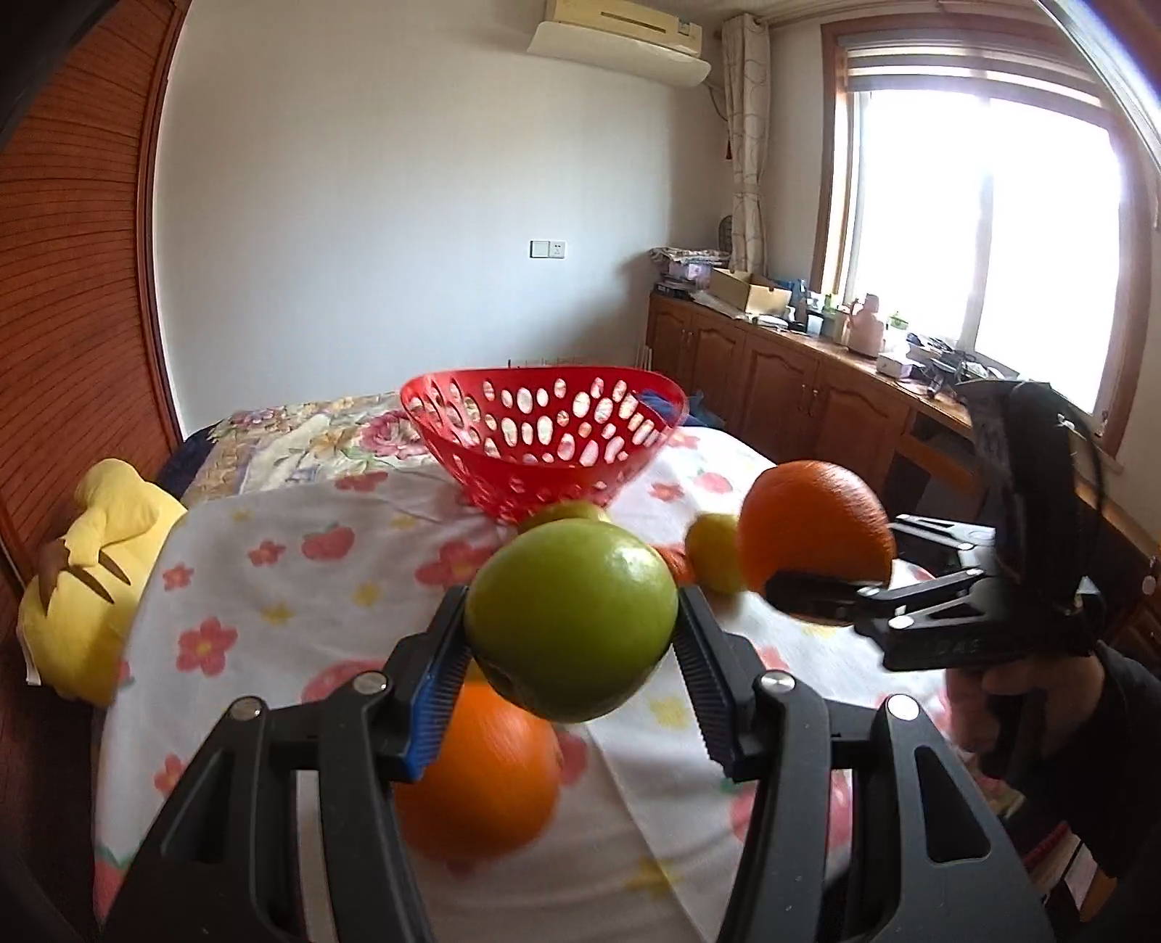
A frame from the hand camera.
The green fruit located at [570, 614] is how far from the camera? 9 centimeters.
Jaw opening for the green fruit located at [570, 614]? 5 centimeters.
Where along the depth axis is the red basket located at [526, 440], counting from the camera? 48 centimeters.
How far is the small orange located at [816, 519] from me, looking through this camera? 17 centimeters.
